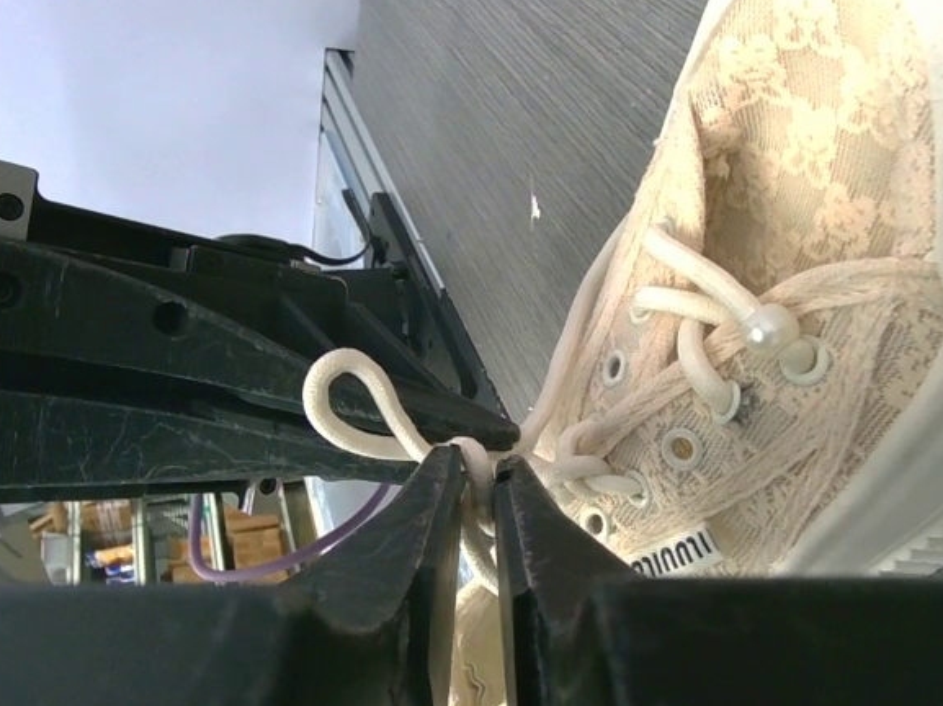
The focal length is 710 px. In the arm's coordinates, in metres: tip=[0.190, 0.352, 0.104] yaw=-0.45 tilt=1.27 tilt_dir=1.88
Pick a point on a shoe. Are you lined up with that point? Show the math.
Shoe: pixel (876, 335)
Where the gripper would land, going straight down: (578, 456)
Offset right in the picture ≈ 0.059 m
Offset up in the picture ≈ 0.030 m
Picture right, in the arm's axes = (cos(yaw), sin(yaw)) = (cos(-0.45), sin(-0.45)) = (0.900, -0.435)
Picture up, in the arm's axes = (-sin(yaw), cos(yaw)) = (0.435, 0.900)
Move = offset right × picture right + offset up × picture up = 0.059 × (0.900, -0.435) + 0.030 × (0.435, 0.900) = (0.066, 0.001) m
Goal = tip + move = (0.190, 0.352) + (0.066, 0.001) = (0.256, 0.353) m
Length of the move = √(0.066² + 0.001²) = 0.066 m
Lined up (within 0.02 m)? 0.066 ≥ 0.02, so no
